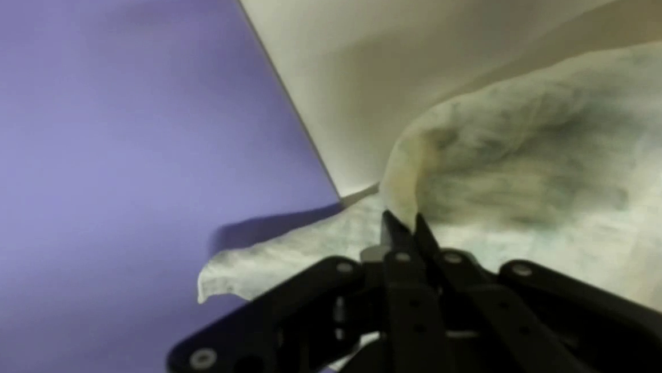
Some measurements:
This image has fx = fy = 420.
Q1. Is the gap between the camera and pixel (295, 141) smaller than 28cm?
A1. yes

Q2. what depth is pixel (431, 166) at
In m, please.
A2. About 0.167m from the camera.

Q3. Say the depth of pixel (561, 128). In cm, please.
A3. Depth: 16.0cm.

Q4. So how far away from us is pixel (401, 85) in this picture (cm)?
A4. 15.7cm or so.

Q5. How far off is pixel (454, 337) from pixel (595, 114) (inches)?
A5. Best guess: 4.3in.

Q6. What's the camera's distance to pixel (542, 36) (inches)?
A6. Estimated at 6.0in.

